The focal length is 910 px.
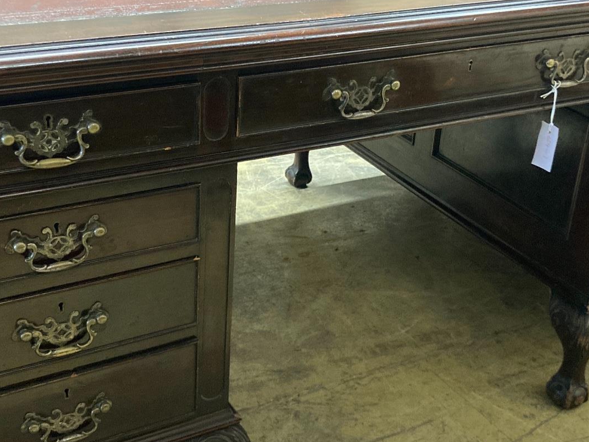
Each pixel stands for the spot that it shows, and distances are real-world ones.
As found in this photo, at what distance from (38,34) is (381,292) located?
4.36 ft

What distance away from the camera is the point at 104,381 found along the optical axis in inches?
49.9

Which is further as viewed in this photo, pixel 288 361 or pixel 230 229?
pixel 288 361

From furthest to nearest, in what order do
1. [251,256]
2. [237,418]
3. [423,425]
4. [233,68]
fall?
1. [251,256]
2. [423,425]
3. [237,418]
4. [233,68]

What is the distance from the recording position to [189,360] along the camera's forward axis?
1326 millimetres

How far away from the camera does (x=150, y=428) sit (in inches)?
53.0

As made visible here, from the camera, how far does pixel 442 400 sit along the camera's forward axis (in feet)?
6.02

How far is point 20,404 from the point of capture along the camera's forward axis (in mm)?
1221

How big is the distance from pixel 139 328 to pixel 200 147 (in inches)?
11.0

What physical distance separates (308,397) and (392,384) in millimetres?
181

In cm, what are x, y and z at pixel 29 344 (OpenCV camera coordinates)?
(-34, 16, 119)

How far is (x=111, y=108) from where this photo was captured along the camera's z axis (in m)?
1.06

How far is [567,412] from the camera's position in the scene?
1.82m

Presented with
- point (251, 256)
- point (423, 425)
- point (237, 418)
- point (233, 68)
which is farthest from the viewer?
point (251, 256)

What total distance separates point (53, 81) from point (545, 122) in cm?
88

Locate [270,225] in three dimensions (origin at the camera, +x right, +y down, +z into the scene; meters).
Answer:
(-0.06, 0.01, 2.44)

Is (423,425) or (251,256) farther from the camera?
(251,256)

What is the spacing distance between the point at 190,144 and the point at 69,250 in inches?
8.0

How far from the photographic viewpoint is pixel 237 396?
181cm

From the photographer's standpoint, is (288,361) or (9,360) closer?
(9,360)

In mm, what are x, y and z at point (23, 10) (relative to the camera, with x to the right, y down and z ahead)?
(-325, -252, 1077)

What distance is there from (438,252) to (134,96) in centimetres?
143

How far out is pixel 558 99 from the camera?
141 cm
